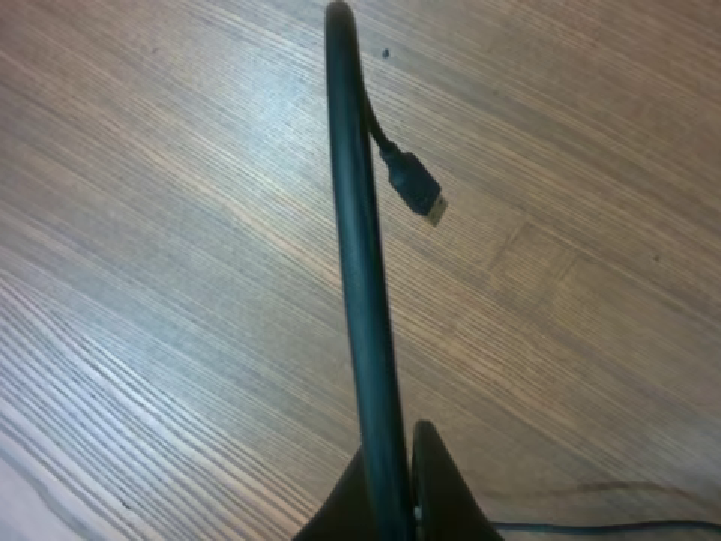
> I need the actual distance from the spot at pixel [625, 329] to the spot at pixel [562, 376], not the on-screen one.
4.7 centimeters.
> Which is closer to the camera if you compare the spot at pixel [41, 110] and the spot at pixel [562, 376]?
The spot at pixel [562, 376].
> Find the depth of the spot at pixel [45, 169].
35.2 centimeters.
